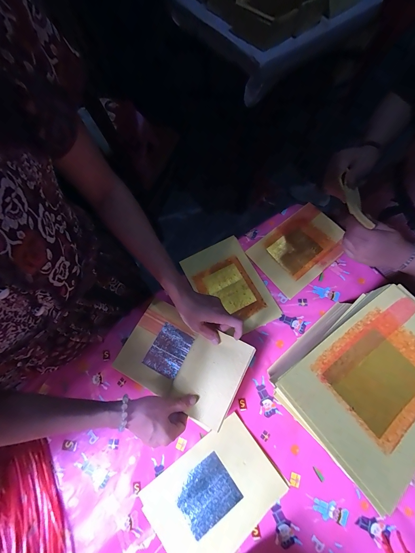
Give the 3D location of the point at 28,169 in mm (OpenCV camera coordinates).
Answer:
(-167, -99, 239)

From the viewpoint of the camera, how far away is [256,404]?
0.52 meters

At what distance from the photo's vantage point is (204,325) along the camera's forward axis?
0.48 meters

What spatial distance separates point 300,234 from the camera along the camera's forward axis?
2.091 feet

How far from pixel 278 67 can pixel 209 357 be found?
122.4 centimetres

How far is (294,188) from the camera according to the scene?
4.827 feet

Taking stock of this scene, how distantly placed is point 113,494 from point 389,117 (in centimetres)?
152.8

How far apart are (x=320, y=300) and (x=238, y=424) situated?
0.32 m

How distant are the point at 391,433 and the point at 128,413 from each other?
34.8 cm

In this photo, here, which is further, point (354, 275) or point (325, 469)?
point (354, 275)

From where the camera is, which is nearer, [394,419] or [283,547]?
[394,419]

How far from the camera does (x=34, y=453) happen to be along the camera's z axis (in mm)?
501

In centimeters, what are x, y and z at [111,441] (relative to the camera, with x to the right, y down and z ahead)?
(-19.1, 32.9, 51.0)

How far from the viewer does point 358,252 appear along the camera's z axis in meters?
0.47

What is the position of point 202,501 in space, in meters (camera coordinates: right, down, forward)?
(-0.008, 0.408, 0.464)

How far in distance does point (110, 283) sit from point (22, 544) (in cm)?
47.5

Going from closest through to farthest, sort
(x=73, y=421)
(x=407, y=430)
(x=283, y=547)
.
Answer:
(x=407, y=430) < (x=73, y=421) < (x=283, y=547)

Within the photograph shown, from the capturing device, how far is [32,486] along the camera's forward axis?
0.48 meters

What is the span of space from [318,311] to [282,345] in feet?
0.39

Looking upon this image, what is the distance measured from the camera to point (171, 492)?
1.553 ft

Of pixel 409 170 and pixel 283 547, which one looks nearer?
pixel 283 547

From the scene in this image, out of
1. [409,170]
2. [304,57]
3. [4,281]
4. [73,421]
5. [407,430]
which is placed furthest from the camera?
[304,57]

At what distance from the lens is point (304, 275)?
0.60m
